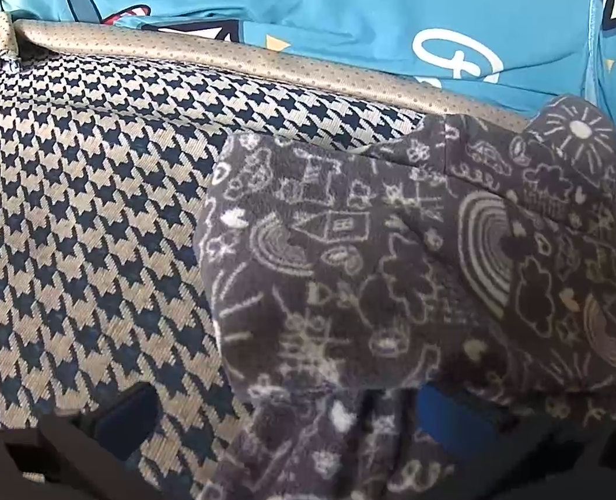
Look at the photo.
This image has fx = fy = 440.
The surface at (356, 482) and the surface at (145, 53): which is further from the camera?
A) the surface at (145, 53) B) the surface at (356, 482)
A
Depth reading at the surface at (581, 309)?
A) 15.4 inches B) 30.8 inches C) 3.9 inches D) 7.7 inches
D
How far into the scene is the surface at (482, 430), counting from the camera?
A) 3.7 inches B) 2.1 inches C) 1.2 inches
A
